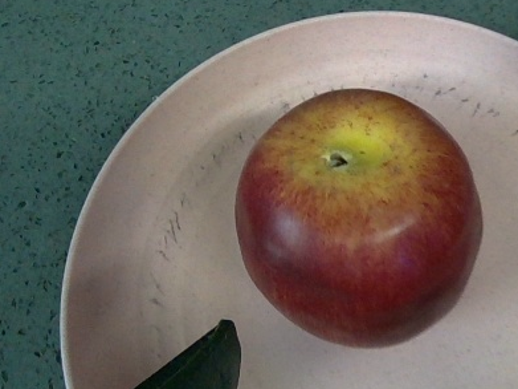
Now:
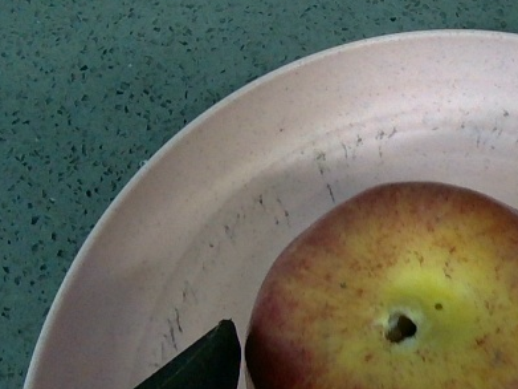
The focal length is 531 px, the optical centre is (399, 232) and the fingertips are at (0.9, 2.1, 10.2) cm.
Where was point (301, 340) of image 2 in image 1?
[276, 166]
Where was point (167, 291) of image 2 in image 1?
[169, 199]
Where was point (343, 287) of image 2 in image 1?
[302, 138]
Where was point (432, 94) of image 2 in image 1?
[369, 61]
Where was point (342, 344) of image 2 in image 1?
[301, 166]
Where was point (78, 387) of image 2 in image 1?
[105, 258]
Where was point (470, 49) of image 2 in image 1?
[396, 26]
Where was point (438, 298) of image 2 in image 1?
[361, 148]
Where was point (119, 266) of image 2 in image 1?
[135, 174]
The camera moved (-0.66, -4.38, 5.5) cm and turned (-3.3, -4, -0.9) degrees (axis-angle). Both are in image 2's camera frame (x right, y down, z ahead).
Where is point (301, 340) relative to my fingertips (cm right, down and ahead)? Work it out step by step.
Match in image 1: (276, 166)
Lens distortion: small
With the camera's turn undone = (276, 166) rotated by (3.3, 4, 0.9) degrees = (315, 134)
Shift in y = 134 - 340 = -206 px
Pixels from centre = 134 - 232 = -98 px
Depth = (focal length * move down - pixels from centre * move ahead) / shift = (531 * (-4.38) - (-98) * 5.5) / (-206) = (-2325.78 - (-539)) / (-206) = -1786.78 / (-206) = 8.7 cm
Right of the camera = (x - centre x) * depth / focal length = (301 - 399) * 8.7 / 531 = -1.6 cm
Down from the camera = (y - centre y) * depth / focal length = (340 - 232) * 8.7 / 531 = 1.8 cm
From the fingertips = (right, down, depth) - fingertips = (-1.6, 1.8, 8.7) - (0.9, 2.1, 10.2) = (-2.5, -0.3, -1.5) cm
Would closing now pinch that exact spot? maybe
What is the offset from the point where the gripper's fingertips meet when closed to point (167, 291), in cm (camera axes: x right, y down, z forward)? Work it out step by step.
Match in image 1: (169, 199)
Lens distortion: small
With the camera's turn undone = (169, 199) rotated by (3.3, 4, 0.9) degrees = (211, 166)
Shift in y = 166 - 291 = -125 px
Pixels from centre = 166 - 232 = -66 px
Depth = (focal length * move down - pixels from centre * move ahead) / shift = (531 * (-4.38) - (-66) * 5.5) / (-125) = (-2325.78 - (-363)) / (-125) = -1962.78 / (-125) = 15.7 cm
Right of the camera = (x - centre x) * depth / focal length = (167 - 399) * 15.7 / 531 = -6.9 cm
Down from the camera = (y - centre y) * depth / focal length = (291 - 232) * 15.7 / 531 = 1.7 cm
From the fingertips = (right, down, depth) - fingertips = (-6.9, 1.7, 15.7) - (0.9, 2.1, 10.2) = (-7.8, -0.4, 5.5) cm
Would closing now pinch that exact spot? no
